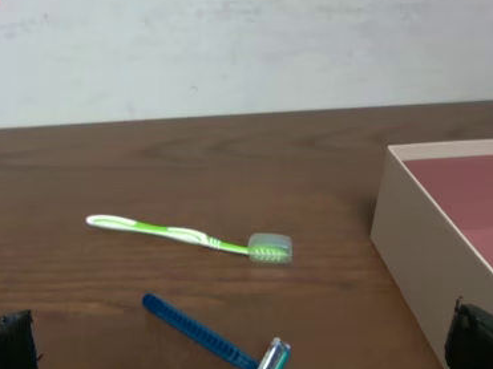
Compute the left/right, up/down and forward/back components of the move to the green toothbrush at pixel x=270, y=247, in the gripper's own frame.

right by 0.031 m / down by 0.136 m / forward by 0.223 m

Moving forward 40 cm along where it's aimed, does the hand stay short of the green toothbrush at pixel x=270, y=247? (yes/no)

no

